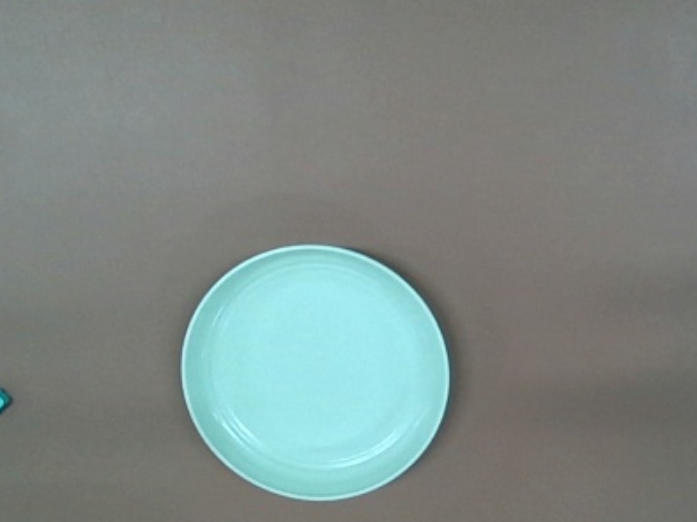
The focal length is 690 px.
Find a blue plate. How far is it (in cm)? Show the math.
Position in the image: (315, 356)
Endpoints: (183, 372), (448, 372)
Span in the image = 448 - 183 = 265 px
Physical span ≈ 19.8 cm
Depth = focal length * physical span / span in the image = 690 * 19.8 / 265 = 51.6 cm
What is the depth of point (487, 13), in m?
0.47
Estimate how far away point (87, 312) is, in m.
0.53
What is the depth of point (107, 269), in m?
0.52
